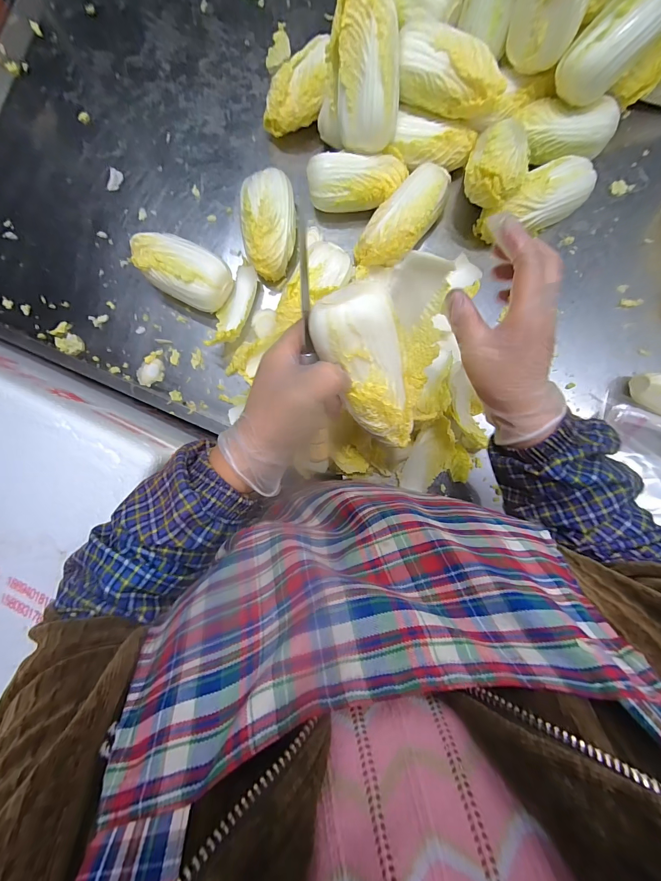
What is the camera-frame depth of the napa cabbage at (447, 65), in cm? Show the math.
Opposite edges: (399, 82), (507, 82)
Real size across the line of sight ≈ 13.6 cm
Apparent size = 507 - 399 = 108 px
Focal length ≈ 340 px
Distance from the camera = focal length · real size / apparent size = 340 · 13.6 / 108 = 42.8 cm
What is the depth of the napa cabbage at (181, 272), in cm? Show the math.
Opposite edges: (130, 242), (229, 295)
Real size across the line of sight ≈ 16.4 cm
Apparent size = √((229 - 130)² + (295 - 242)²) = 112 px
Distance from the camera = focal length · real size / apparent size = 340 · 16.4 / 112 = 49.8 cm
